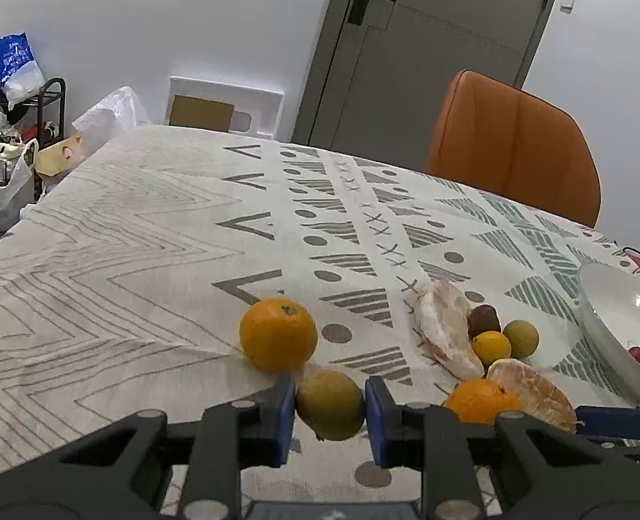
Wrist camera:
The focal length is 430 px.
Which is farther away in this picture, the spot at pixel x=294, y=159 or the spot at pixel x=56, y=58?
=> The spot at pixel x=56, y=58.
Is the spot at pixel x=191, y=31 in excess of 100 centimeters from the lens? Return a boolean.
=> True
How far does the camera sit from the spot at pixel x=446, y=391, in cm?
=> About 23.6 centimeters.
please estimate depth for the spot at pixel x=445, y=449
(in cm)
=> About 7.8 centimeters.
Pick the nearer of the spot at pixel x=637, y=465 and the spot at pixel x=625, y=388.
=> The spot at pixel x=637, y=465.
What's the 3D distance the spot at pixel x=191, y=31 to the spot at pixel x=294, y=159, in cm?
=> About 132.4 centimeters.
